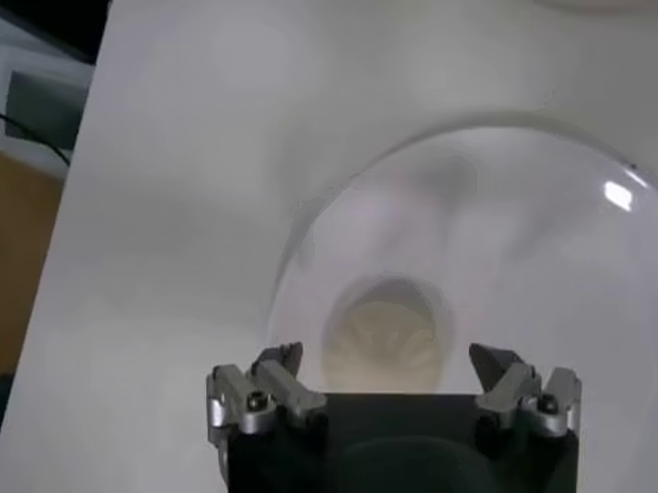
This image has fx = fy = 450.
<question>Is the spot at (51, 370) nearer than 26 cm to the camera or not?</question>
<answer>No.</answer>
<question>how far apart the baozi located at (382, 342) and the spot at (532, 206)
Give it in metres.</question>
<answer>0.142 m.</answer>
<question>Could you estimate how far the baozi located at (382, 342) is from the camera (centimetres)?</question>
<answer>30.4 cm.</answer>
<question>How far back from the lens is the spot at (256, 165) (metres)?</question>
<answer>0.325 m.</answer>
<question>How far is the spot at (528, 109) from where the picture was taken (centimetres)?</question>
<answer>31.3 cm.</answer>
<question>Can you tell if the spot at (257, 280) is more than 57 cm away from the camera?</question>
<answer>No.</answer>
